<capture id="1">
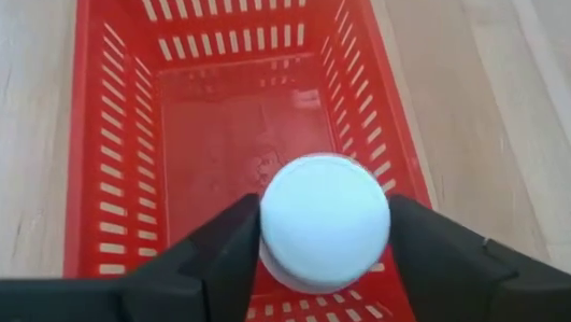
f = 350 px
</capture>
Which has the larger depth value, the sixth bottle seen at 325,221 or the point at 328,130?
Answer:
The point at 328,130, I'd say.
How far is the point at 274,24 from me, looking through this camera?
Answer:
Its depth is about 6.9 inches.
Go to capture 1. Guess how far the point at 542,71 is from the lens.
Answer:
The point at 542,71 sits about 7.6 inches away.
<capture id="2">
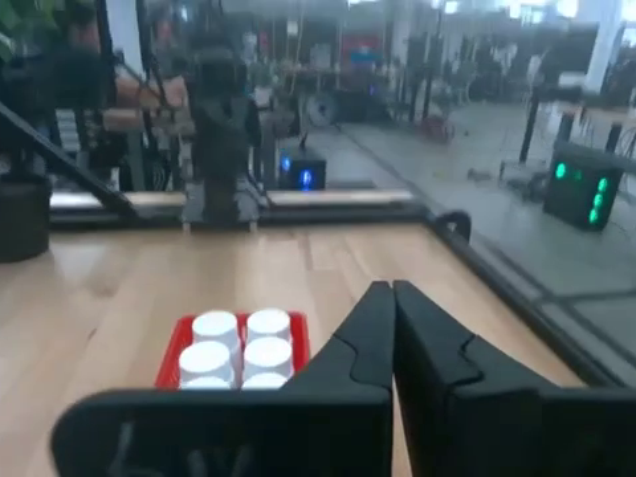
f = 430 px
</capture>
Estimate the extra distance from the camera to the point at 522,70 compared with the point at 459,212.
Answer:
Depth difference is 136.6 inches.
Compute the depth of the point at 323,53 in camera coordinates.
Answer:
Estimated at 174.3 inches.
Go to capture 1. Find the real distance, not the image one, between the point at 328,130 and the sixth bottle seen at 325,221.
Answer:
They're about 3.7 inches apart.
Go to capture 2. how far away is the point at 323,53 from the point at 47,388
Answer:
Close to 178.5 inches.
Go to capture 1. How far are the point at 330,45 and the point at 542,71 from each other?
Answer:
Around 4.9 inches, point to point.
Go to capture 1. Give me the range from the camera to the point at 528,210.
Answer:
Looks like 6.3 inches.
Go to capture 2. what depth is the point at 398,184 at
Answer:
Looks like 151.9 inches.
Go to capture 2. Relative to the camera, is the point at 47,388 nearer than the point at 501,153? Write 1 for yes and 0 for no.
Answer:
1
